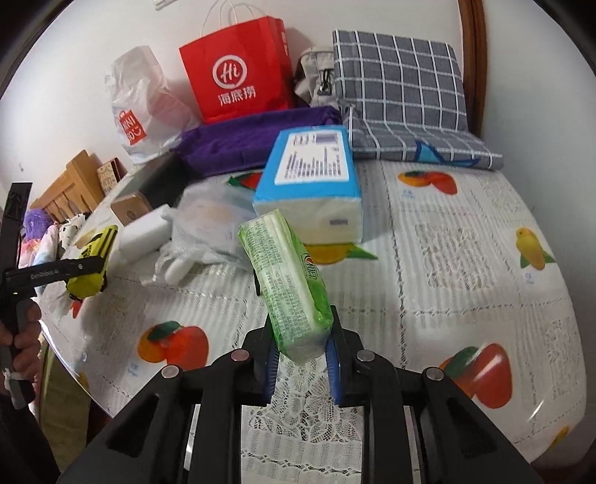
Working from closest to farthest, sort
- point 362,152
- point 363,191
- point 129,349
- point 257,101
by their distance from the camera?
point 129,349 < point 363,191 < point 362,152 < point 257,101

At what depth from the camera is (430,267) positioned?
0.584ft

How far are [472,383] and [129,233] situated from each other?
1.264 feet

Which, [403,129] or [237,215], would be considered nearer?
[237,215]

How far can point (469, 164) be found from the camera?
0.874ft

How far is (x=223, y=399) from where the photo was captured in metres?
0.055

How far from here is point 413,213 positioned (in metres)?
0.224

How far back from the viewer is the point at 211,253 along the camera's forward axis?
0.174 m

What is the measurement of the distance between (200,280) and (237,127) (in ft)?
1.333

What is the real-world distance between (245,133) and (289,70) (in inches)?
7.98

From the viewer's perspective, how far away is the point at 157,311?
0.190 m

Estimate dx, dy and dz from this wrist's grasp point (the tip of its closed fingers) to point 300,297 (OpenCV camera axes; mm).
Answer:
(-2, -19, -40)

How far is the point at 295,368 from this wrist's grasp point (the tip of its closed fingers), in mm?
46

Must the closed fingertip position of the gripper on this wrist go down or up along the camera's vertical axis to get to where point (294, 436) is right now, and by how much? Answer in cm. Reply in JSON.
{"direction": "down", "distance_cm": 8.2}

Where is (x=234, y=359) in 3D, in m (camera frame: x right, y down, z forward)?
(-0.024, 0.038, 0.073)

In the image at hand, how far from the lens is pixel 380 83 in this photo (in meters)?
0.321

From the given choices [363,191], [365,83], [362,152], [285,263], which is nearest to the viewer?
[285,263]

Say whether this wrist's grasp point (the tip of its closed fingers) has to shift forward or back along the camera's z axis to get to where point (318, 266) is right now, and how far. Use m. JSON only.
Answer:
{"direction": "forward", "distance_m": 0.069}

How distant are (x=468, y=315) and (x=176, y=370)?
7.57 inches

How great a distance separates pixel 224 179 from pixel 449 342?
1.145ft

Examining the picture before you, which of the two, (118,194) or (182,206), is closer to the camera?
(182,206)

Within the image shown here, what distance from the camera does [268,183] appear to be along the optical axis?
194 mm

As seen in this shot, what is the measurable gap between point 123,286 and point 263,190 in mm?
213

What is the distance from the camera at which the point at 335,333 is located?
0.089 meters

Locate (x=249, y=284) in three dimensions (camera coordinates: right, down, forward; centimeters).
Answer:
(-4.7, 2.7, 19.6)

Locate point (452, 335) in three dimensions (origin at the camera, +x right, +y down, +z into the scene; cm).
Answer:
(11.1, 6.1, 13.7)
